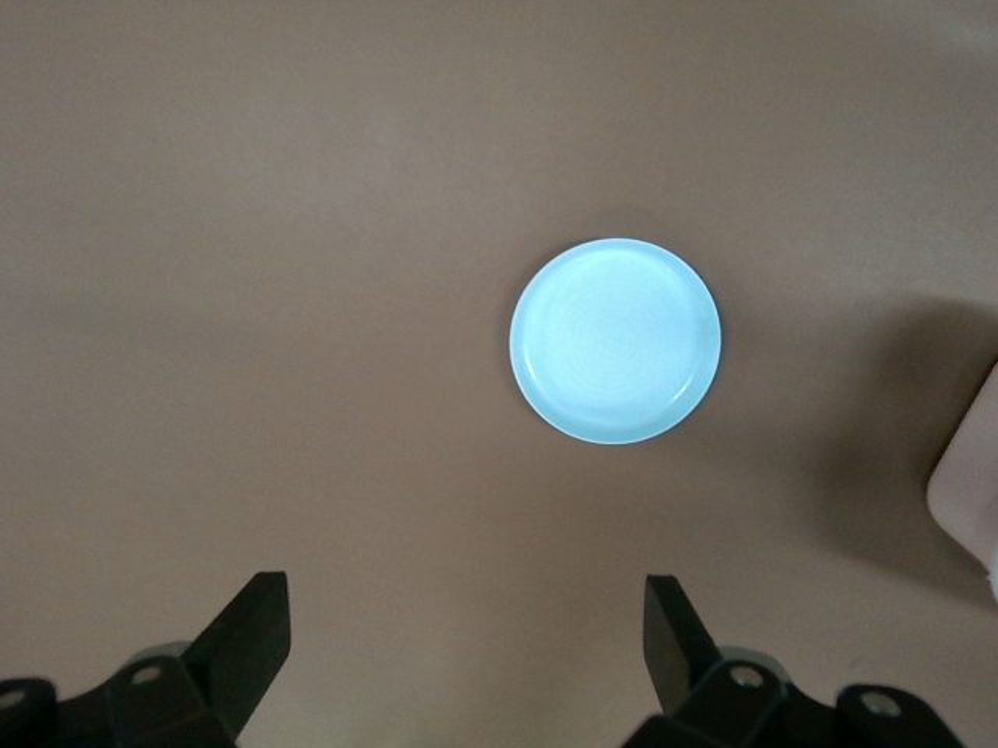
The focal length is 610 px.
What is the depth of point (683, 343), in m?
0.543
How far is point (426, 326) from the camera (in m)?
0.570
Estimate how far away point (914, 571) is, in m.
0.579
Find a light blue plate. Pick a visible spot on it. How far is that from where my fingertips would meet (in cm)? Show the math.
Where the fingertips would meet: at (466, 609), depth ≈ 16.4 cm
Light blue plate: at (615, 334), depth ≈ 54.9 cm
Ahead = object depth − fingertip depth = 54.9 − 16.4 = 38.5 cm
Right of the fingertips ≈ 11.1 cm
Down from the fingertips ≈ -10.5 cm
Distance = √(ahead² + right² + down²) = √(38.5² + 11.1² + (-10.5)²) = 41.4 cm
